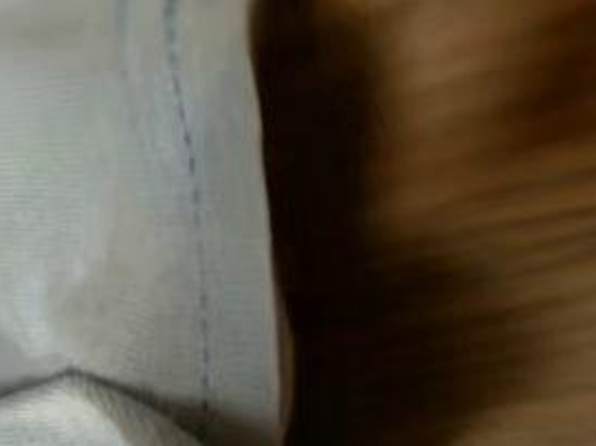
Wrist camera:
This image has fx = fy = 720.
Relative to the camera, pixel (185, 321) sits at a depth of 0.14 meters.
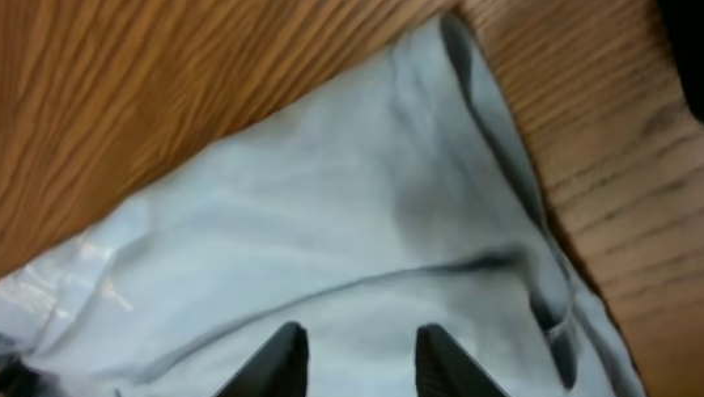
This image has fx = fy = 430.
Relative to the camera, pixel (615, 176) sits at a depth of 0.12 meters.
